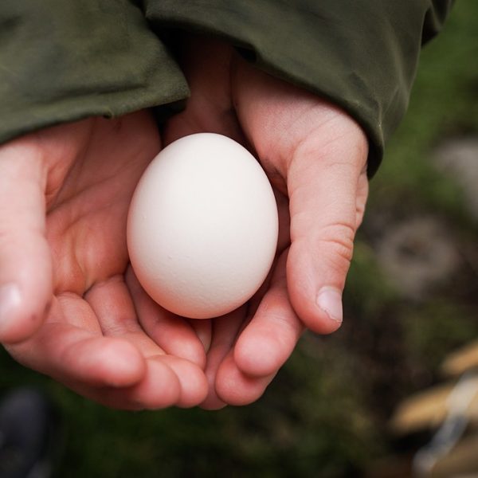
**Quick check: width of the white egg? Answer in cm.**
4.5

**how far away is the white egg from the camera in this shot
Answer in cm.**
27.8

